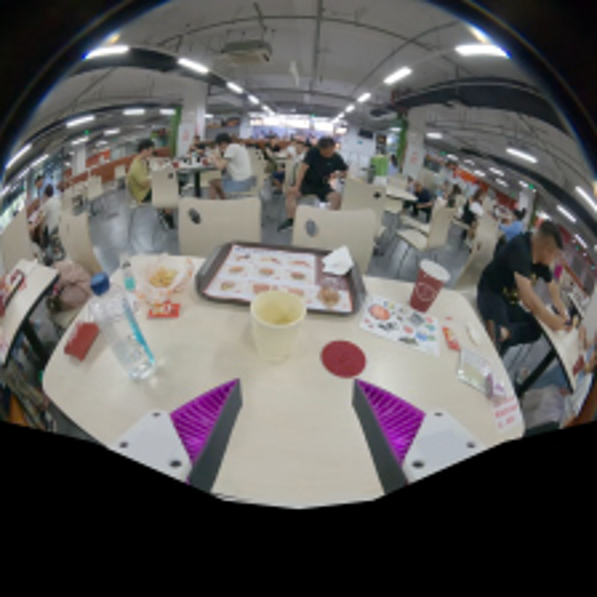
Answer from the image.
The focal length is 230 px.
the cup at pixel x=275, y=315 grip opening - 7.0 centimeters
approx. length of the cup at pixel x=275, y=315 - 12.4 centimeters
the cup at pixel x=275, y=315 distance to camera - 43.3 centimeters
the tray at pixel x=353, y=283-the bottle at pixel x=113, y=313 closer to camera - the bottle
